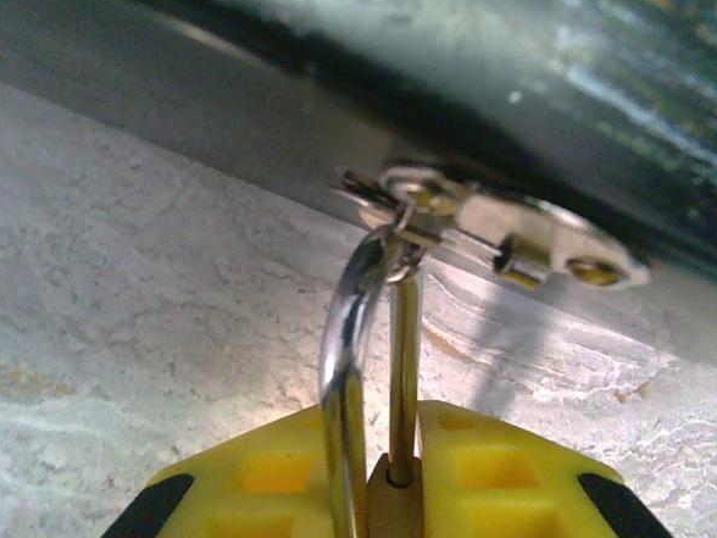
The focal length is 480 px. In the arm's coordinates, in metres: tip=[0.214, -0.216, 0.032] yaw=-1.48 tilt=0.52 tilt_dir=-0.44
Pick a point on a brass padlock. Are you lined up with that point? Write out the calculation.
Brass padlock: pixel (395, 508)
Going straight down, the gripper lands at: (381, 426)
Offset right in the picture ~ -0.002 m
Offset up in the picture ~ -0.008 m
Picture right, in the arm's axes = (cos(yaw), sin(yaw)) = (cos(-1.48), sin(-1.48)) = (0.091, -0.996)
Picture up, in the arm's axes = (-sin(yaw), cos(yaw)) = (0.996, 0.091)
Move = offset right * picture right + offset up * picture up = -0.002 * (0.091, -0.996) + (-0.008) * (0.996, 0.091) = (-0.008, 0.001) m
New position = tip + move = (0.214, -0.216) + (-0.008, 0.001) = (0.206, -0.215) m
Length of the move = sqrt((-0.008)**2 + 0.001**2) = 0.008 m
Lined up (within 0.02 m)? 0.008 < 0.02, so yes
